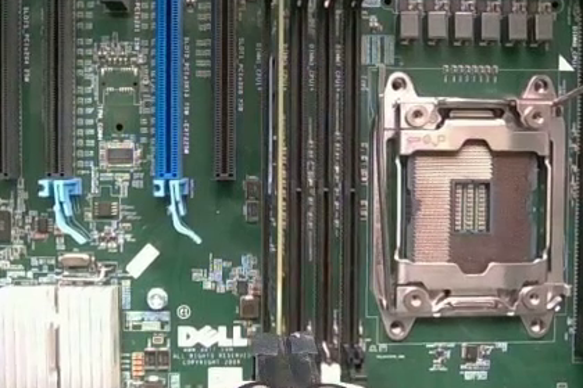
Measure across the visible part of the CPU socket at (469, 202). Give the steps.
Real size ≈ 8.4 cm
Edge pixels: (469, 99), (471, 317)
Apparent size = √((471 - 469)² + (317 - 99)²) = 218 px
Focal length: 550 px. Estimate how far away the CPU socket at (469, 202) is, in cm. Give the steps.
Distance from the camera = focal length × real size / apparent size = 550 × 8.4 / 218 = 21.2 cm
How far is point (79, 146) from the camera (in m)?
0.208
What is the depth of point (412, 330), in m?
0.213
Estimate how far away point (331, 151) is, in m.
0.208
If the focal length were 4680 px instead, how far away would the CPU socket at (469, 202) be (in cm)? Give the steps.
Distance from the camera = focal length × real size / apparent size = 4680 × 8.4 / 218 = 180.3 cm
